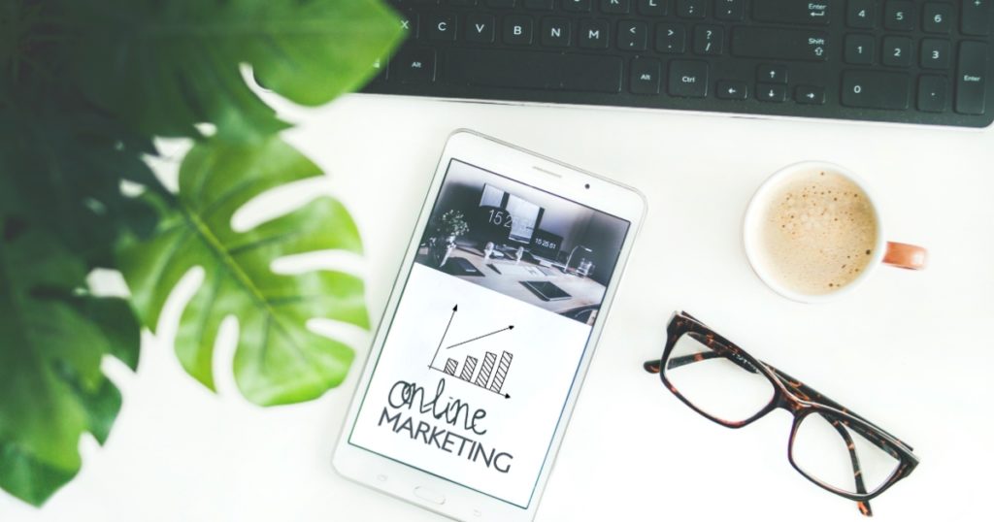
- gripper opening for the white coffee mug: 3.6 inches
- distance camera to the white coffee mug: 19.8 inches
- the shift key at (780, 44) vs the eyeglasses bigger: The eyeglasses
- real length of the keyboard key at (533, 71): 3.5 inches
